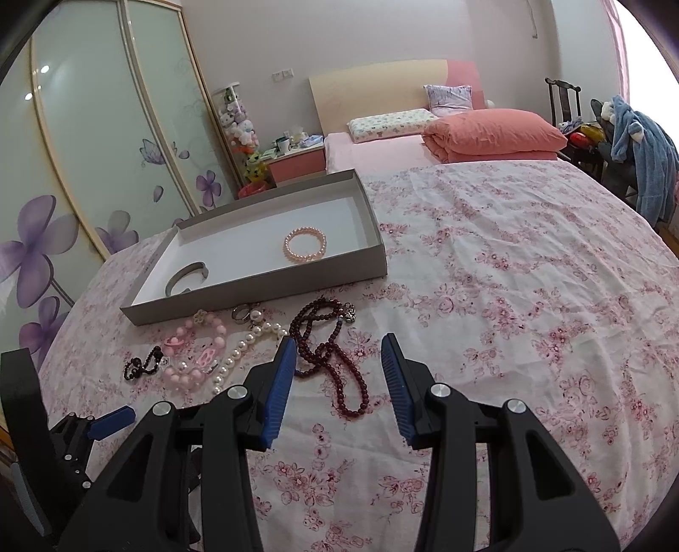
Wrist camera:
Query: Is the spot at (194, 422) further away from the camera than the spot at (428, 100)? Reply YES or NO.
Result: NO
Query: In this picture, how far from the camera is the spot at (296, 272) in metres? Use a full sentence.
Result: The camera is separated from the spot at (296, 272) by 0.22 meters.
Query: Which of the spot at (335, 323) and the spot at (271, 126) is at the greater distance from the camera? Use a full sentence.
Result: Given the spot at (335, 323) and the spot at (271, 126), the farther one from the lens is the spot at (271, 126).
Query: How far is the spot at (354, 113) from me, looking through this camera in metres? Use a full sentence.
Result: In camera coordinates, the spot at (354, 113) has a depth of 1.85 meters.
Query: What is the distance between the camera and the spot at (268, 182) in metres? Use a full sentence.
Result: The spot at (268, 182) has a depth from the camera of 2.04 meters.
